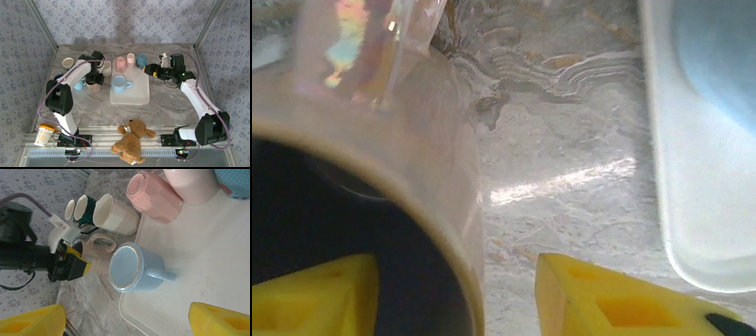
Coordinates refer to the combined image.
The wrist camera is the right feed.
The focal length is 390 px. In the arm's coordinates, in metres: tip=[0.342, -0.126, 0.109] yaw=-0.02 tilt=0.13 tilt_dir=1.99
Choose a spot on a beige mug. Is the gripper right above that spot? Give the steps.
Beige mug: pixel (387, 137)
Spot straight below the gripper: (467, 140)
Gap right in the picture ≈ -0.011 m
Gap up in the picture ≈ 0.040 m
Picture right, in the arm's axes = (cos(yaw), sin(yaw)) = (cos(-0.02), sin(-0.02)) = (1.000, -0.020)
Picture up, in the arm's axes = (-sin(yaw), cos(yaw)) = (0.020, 1.000)
Move = gap right * picture right + gap up * picture up = -0.011 * (1.000, -0.020) + 0.040 * (0.020, 1.000) = (-0.010, 0.040) m
Target = tip + move = (0.342, -0.126) + (-0.010, 0.040) = (0.332, -0.086) m
Length of the move = sqrt((-0.010)^2 + 0.040^2) = 0.041 m
Lined up (within 0.02 m)? 0.041 >= 0.02, so no
